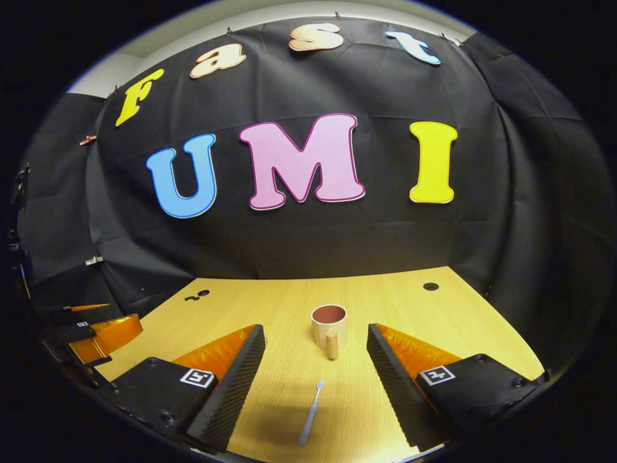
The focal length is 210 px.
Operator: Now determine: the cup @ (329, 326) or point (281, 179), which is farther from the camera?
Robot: point (281, 179)
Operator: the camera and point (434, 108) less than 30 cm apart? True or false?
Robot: false
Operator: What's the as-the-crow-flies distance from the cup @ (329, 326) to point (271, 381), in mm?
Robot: about 182 mm
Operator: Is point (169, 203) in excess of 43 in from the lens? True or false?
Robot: false
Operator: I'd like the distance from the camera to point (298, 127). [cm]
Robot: about 54.5 cm
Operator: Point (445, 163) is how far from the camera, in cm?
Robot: about 53.6 cm
